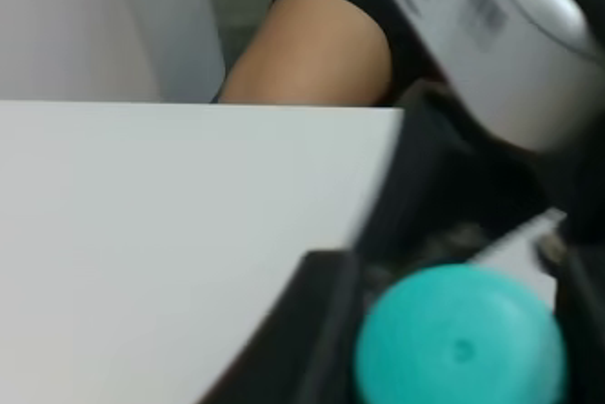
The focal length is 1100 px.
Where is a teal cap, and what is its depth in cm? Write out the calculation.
Pixel: (460, 348)
Opposite edges: (357, 377), (564, 377)
Size in the image = 564 − 357 = 207 px
Physical size ≈ 2.0 cm
Distance = focal length × physical size / size in the image = 1100 × 2.0 / 207 = 10.6 cm
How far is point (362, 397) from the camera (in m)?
0.10
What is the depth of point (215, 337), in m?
0.54
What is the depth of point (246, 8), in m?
2.05
